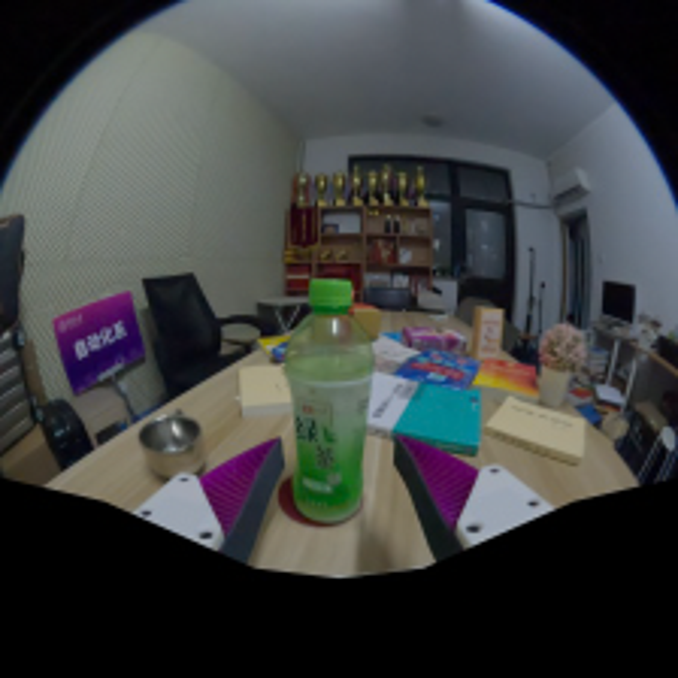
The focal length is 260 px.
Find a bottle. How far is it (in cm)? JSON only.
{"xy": [331, 401], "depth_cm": 15.5}
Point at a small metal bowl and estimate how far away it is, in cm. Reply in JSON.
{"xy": [171, 443], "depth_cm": 24.7}
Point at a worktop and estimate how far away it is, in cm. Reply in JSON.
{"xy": [237, 437], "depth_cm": 32.6}
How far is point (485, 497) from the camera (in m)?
0.071
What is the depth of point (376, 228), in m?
2.997
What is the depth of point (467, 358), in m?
0.624
